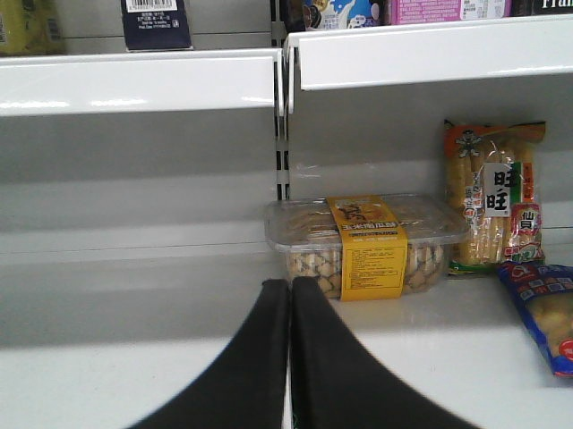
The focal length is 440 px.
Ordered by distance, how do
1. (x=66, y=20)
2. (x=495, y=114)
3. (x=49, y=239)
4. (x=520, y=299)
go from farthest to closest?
(x=49, y=239)
(x=495, y=114)
(x=66, y=20)
(x=520, y=299)

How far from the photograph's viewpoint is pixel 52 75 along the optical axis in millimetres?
244

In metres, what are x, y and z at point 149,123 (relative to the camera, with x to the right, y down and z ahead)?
(-0.185, -0.105, 0.602)

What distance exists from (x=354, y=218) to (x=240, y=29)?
281mm

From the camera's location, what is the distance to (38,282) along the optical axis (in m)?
0.620

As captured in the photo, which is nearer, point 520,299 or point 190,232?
point 520,299

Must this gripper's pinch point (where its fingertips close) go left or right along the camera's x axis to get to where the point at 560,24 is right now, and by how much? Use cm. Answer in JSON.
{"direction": "right", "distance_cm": 14.4}

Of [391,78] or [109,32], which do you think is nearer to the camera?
[391,78]

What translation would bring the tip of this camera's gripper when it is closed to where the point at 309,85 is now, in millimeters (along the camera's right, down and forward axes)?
(12, -91, 114)

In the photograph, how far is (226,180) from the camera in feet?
2.078

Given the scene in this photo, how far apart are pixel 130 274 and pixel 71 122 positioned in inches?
8.81

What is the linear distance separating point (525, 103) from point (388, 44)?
0.459m

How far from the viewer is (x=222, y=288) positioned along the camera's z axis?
1.924 ft

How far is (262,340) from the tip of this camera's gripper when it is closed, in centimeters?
3.6

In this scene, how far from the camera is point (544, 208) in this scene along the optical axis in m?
0.657

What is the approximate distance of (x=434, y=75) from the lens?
0.773 feet

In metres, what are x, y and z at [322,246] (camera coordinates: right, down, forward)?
(0.041, 0.051, 0.493)

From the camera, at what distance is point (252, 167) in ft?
2.059

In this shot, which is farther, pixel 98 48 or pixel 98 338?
pixel 98 48

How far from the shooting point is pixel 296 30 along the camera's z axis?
0.477 metres

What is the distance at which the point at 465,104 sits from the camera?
60.0cm

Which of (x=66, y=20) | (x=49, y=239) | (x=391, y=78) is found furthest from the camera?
(x=49, y=239)

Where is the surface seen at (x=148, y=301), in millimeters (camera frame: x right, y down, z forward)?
(-175, 129, 562)

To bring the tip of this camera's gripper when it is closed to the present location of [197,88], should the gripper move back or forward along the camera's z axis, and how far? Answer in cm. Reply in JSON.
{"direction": "forward", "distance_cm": 12.5}

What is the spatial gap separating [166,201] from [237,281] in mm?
159

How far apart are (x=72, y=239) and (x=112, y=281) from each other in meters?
0.108

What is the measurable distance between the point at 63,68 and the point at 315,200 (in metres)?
0.419
